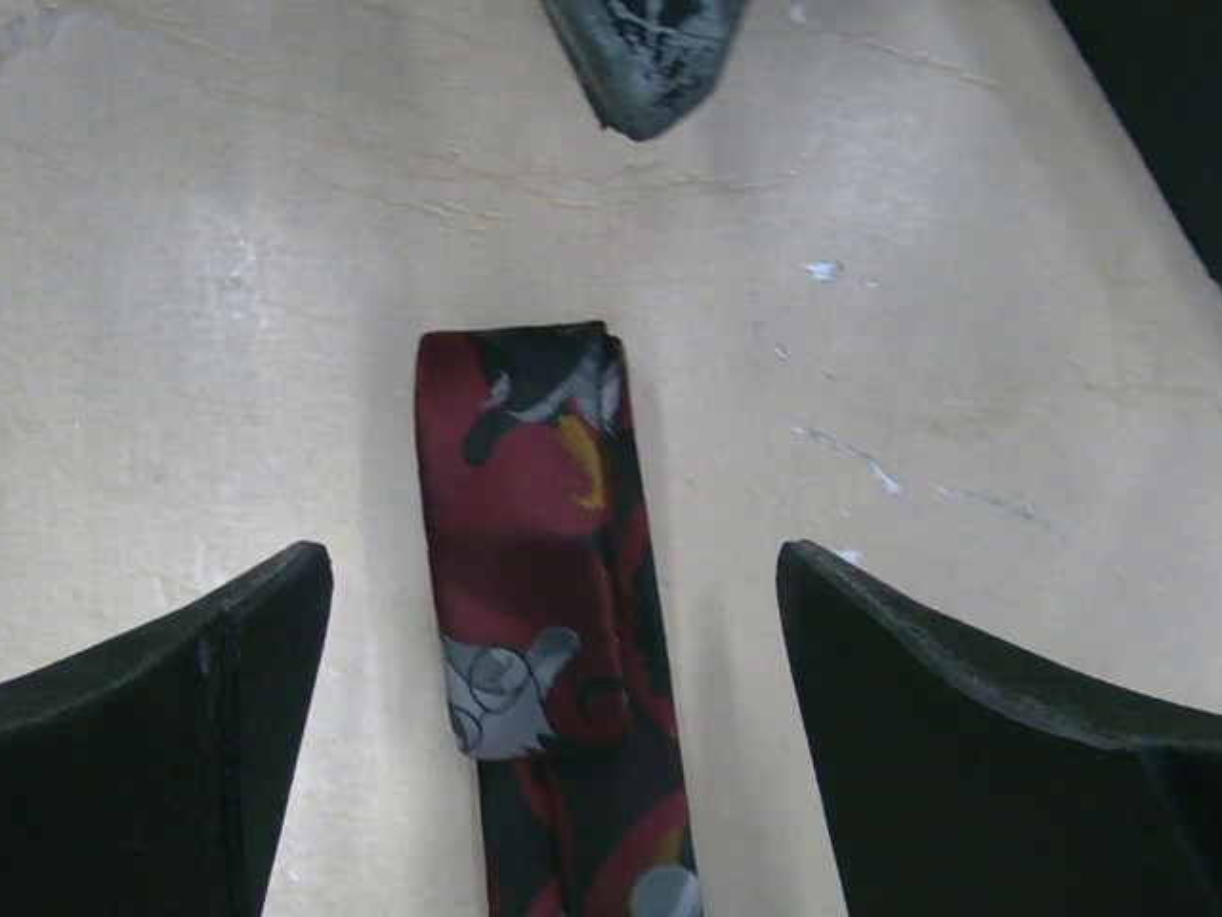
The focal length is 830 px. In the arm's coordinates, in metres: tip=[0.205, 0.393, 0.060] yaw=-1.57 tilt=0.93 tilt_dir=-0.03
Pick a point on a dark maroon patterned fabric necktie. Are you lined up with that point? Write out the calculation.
Dark maroon patterned fabric necktie: pixel (526, 440)
Going straight down, the gripper lands at: (552, 555)
Offset right in the image ≈ -0.005 m
Offset up in the image ≈ 0.021 m
Image right, in the arm's axes = (cos(yaw), sin(yaw)) = (cos(-1.57), sin(-1.57)) = (0.001, -1.000)
Image up, in the arm's axes = (-sin(yaw), cos(yaw)) = (1.000, 0.001)
Move = offset right × image right + offset up × image up = -0.005 × (0.001, -1.000) + 0.021 × (1.000, 0.001) = (0.021, 0.005) m
Target = tip + move = (0.205, 0.393) + (0.021, 0.005) = (0.226, 0.398) m
Length of the move = √(0.021² + 0.005²) = 0.022 m
Lined up (within 0.02 m)? 0.022 ≥ 0.02, so no
